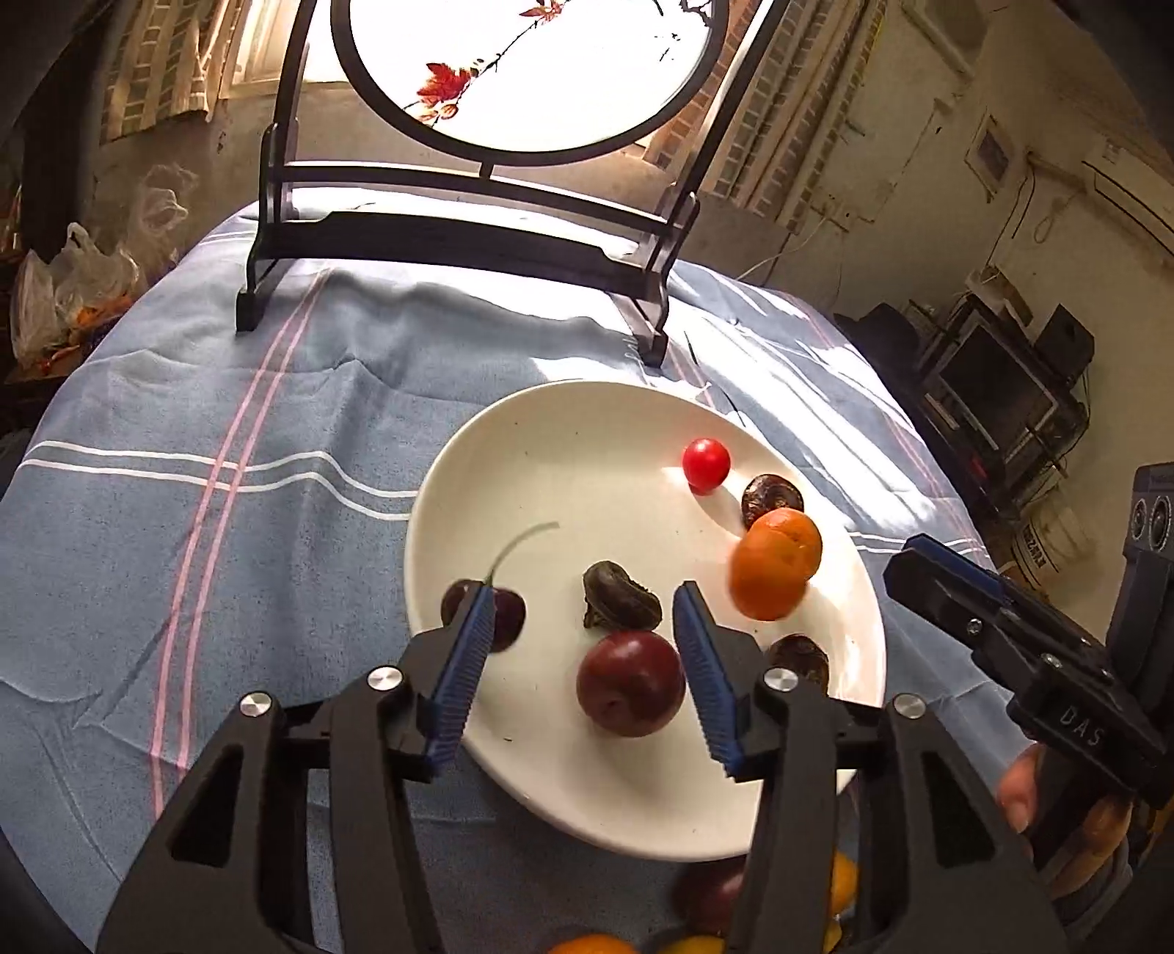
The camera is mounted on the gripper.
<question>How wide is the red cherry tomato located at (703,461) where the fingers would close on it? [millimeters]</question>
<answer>30 millimeters</answer>
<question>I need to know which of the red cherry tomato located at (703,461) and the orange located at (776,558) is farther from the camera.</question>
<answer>the red cherry tomato</answer>
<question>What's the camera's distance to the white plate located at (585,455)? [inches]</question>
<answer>10.1 inches</answer>
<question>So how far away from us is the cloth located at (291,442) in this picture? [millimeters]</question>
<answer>195 millimeters</answer>
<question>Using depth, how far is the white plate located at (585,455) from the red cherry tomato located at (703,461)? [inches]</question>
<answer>2.8 inches</answer>
